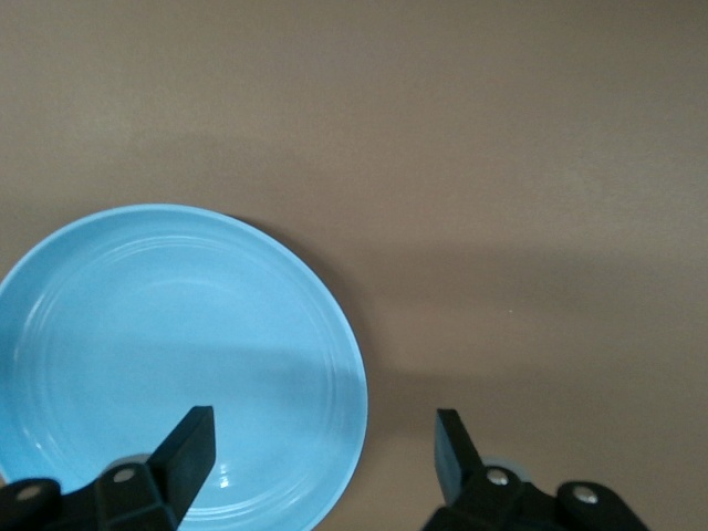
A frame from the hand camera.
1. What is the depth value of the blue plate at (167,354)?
Close to 232 millimetres.
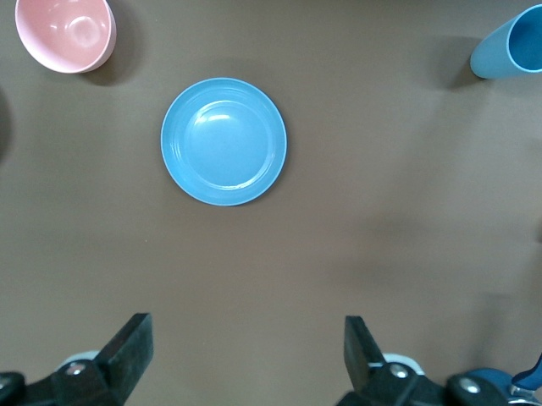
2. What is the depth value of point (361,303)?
Close to 585 millimetres.
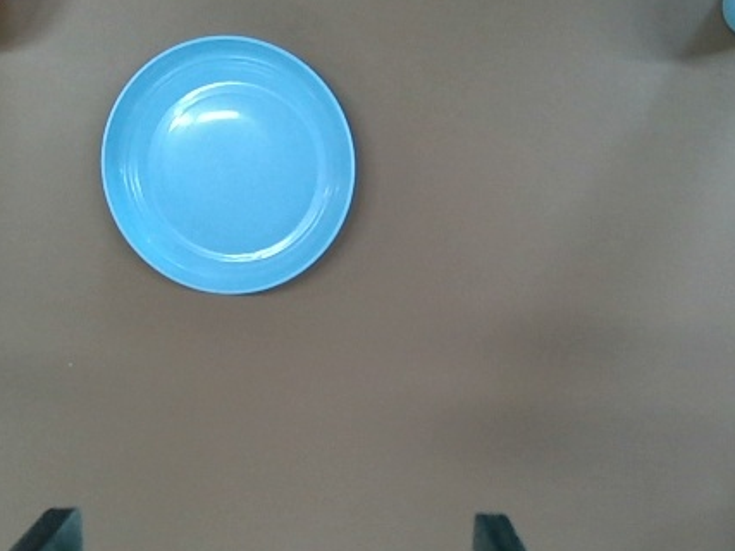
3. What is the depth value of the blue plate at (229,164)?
Close to 535 millimetres.
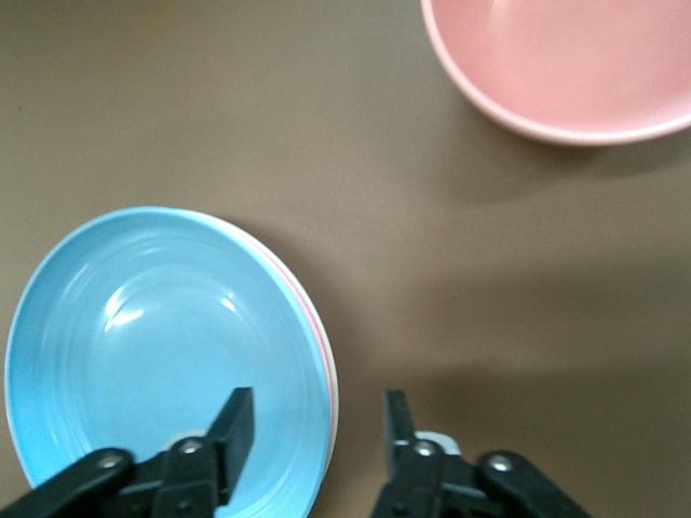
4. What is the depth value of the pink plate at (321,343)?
Close to 204 millimetres.
